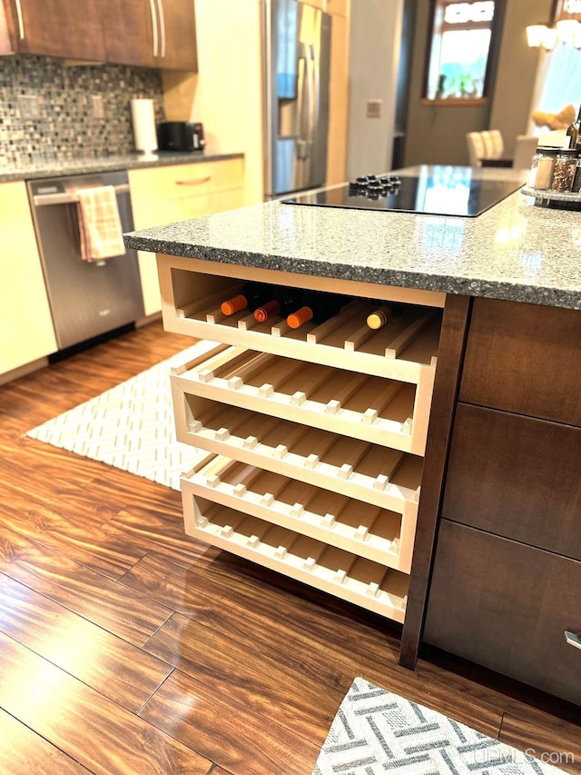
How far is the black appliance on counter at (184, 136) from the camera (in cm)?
333.6
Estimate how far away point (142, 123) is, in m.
3.221
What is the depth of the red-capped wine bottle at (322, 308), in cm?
114.0
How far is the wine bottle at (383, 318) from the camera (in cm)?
96.0
